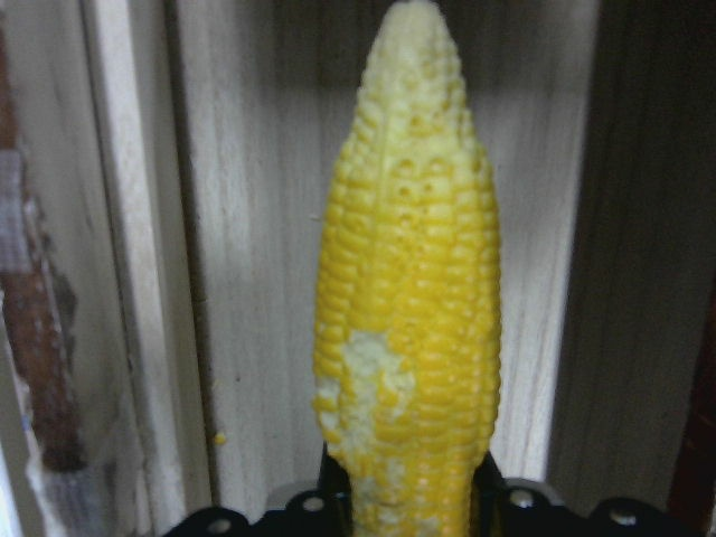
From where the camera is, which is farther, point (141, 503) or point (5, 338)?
point (141, 503)

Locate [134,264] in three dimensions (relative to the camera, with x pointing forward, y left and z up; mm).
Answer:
(127, 55, 1)

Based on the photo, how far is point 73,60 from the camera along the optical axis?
0.103 meters

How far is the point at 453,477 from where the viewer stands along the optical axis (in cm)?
12.3

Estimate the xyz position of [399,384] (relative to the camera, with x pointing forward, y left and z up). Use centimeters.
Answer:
(11.4, -0.9, -2.5)

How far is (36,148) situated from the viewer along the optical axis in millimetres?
86

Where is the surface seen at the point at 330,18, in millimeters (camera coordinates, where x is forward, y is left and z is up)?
(155, 9, 76)

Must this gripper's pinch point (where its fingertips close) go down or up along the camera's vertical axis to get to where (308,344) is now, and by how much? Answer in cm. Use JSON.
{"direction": "up", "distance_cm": 3.2}

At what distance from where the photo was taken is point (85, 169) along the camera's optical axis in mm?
107

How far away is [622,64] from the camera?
0.163 metres

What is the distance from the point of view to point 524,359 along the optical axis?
0.624 feet

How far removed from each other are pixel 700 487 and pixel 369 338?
0.261 feet

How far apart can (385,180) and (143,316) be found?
0.071 m

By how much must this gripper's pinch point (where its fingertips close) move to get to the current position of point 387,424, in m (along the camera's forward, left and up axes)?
(-0.044, 0.006, 0.023)

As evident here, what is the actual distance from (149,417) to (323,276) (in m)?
0.062

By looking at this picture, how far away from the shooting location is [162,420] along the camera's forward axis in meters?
0.138

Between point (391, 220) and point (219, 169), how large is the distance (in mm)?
79

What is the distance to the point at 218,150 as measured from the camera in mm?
163

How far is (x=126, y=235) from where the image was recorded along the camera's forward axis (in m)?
0.125

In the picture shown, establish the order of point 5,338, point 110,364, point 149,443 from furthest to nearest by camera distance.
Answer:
point 149,443 > point 110,364 > point 5,338

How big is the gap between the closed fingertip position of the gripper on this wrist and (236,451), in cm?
6.7

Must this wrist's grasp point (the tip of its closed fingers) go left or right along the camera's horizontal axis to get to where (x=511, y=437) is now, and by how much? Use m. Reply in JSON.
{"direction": "right", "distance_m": 0.046}

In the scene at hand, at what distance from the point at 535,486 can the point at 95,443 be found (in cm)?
9.9

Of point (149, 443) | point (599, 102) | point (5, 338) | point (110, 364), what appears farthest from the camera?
point (599, 102)

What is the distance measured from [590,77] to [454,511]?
0.134 meters

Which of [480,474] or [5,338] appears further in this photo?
[480,474]
